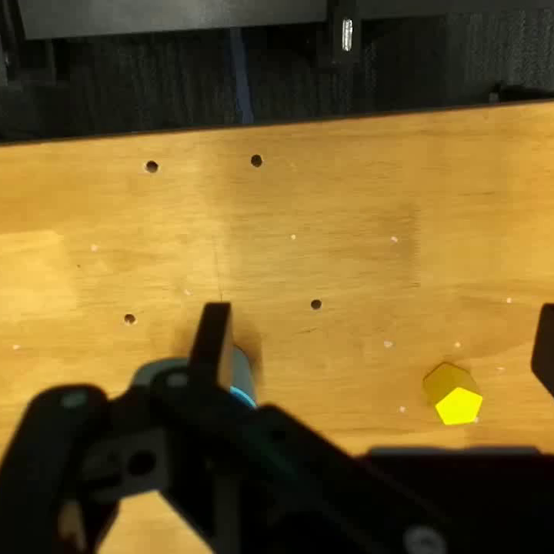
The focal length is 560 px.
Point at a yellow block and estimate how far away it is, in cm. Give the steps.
Pixel: (455, 397)
Endpoints: (435, 368), (472, 421)
Apparent span = √((472 − 435)² + (421 − 368)²) = 65 px
Real span ≈ 5.7 cm
Distance from the camera = focal length × real span / apparent span = 560 × 5.7 / 65 = 49.1 cm
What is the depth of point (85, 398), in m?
0.10
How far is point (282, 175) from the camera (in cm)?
45.2
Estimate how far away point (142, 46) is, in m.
1.20
